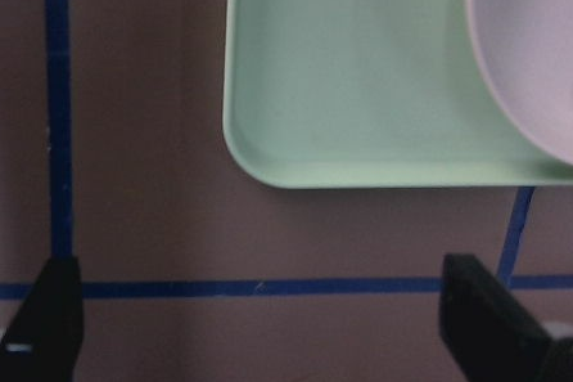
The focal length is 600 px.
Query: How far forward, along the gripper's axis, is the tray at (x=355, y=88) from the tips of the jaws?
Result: 134 millimeters
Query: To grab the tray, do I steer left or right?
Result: Right
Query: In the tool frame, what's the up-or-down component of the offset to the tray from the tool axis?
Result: Up: 31 millimeters
